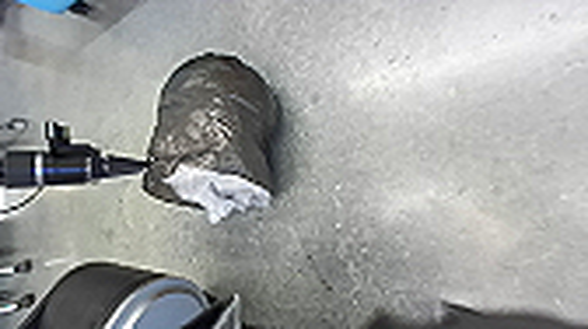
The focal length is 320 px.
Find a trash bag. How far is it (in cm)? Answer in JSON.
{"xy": [211, 113], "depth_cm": 57.4}
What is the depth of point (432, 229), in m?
0.538
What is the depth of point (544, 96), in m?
0.467
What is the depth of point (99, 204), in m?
1.213
